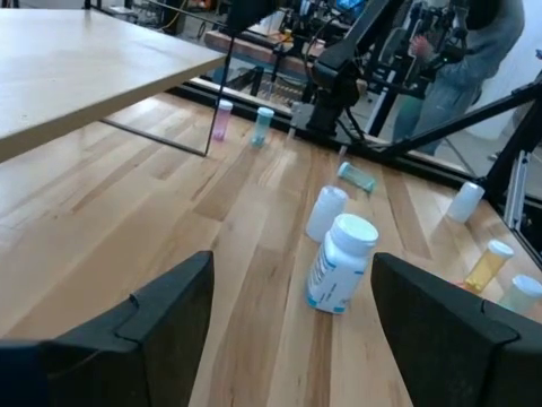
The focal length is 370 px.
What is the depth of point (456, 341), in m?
0.068
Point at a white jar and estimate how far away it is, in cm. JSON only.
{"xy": [350, 237], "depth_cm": 30.1}
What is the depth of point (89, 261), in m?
0.309
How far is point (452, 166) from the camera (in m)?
0.786
